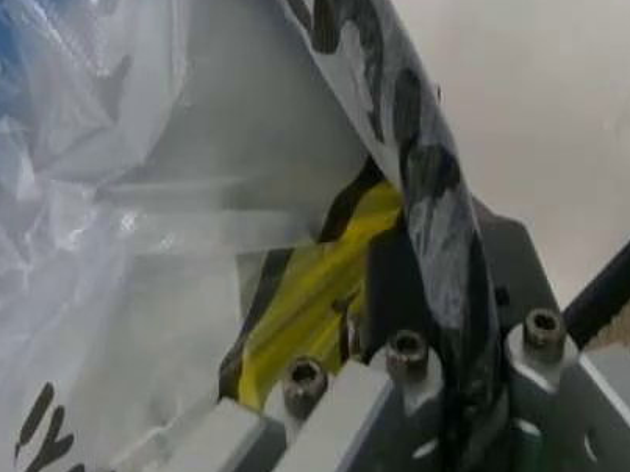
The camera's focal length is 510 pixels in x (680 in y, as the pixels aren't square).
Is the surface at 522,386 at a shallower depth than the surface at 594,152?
Yes.
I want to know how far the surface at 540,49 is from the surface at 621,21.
6.9 centimeters.
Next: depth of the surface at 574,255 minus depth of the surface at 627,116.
6.1 centimeters.
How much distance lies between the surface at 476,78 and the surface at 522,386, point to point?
31.3 centimeters.
